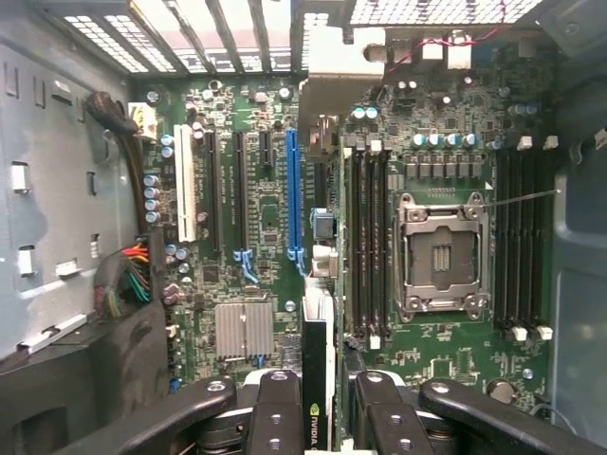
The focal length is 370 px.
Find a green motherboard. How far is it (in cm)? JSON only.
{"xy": [262, 142], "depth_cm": 28.3}
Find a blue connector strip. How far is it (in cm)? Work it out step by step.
Location: (294, 194)
Endpoints: (294, 129), (296, 266)
Size in the image = √((296 − 294)² + (266 − 129)²) = 137 px
Physical size ≈ 10.4 cm
Depth = focal length × physical size ÷ size in the image = 370 × 10.4 ÷ 137 = 28.1 cm
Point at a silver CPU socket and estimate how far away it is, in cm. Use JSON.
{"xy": [442, 253], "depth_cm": 29.4}
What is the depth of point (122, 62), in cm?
24.6
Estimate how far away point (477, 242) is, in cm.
29.3
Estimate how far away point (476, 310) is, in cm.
29.9
